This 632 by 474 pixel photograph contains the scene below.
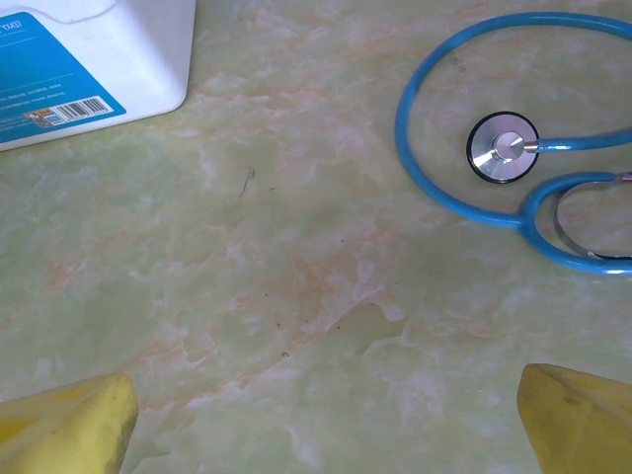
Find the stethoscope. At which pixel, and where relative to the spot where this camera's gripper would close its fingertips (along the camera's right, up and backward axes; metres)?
[504,148], offset (0.115, 0.093, -0.148)

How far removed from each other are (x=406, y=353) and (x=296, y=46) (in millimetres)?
281

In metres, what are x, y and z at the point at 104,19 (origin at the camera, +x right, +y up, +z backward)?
(-0.143, 0.146, -0.254)

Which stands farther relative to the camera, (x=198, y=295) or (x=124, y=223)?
(x=124, y=223)

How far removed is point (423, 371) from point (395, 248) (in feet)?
0.255

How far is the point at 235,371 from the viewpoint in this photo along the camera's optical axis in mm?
240

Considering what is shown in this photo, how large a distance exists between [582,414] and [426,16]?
348mm

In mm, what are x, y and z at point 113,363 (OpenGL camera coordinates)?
(-140, -86, -260)

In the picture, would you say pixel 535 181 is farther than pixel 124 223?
No

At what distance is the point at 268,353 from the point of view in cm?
24.1

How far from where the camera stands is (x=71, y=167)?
34.6cm

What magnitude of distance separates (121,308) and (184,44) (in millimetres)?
242

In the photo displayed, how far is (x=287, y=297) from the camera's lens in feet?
0.830

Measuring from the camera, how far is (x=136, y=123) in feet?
1.153

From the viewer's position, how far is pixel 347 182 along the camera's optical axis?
11.03 inches

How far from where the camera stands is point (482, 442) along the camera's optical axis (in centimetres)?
19.9

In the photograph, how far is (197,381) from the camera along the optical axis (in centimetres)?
24.3

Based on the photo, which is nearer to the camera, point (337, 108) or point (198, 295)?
point (198, 295)
